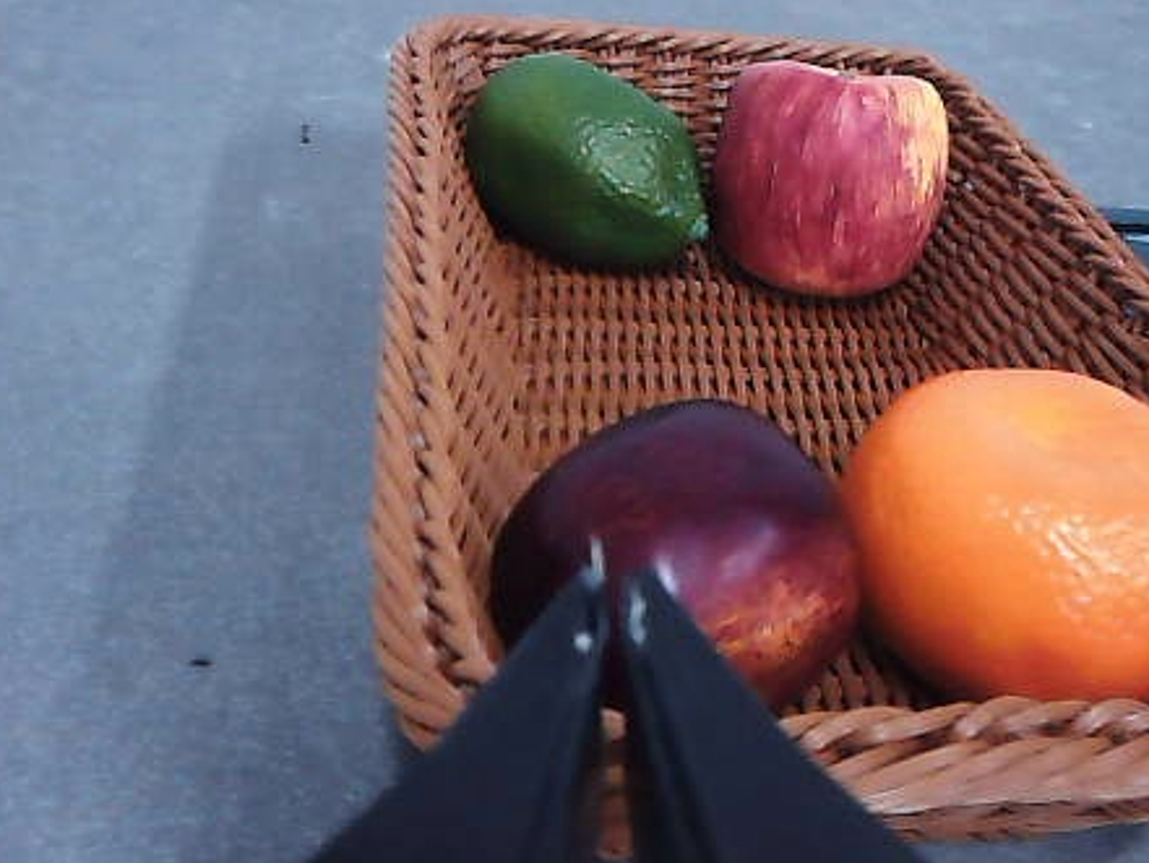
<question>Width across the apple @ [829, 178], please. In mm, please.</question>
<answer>68 mm</answer>
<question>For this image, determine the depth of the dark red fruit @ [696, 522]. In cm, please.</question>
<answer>20.2 cm</answer>
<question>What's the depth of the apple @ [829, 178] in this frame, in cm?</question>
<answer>33.5 cm</answer>
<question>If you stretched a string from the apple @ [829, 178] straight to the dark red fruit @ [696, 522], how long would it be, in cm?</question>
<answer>16.0 cm</answer>
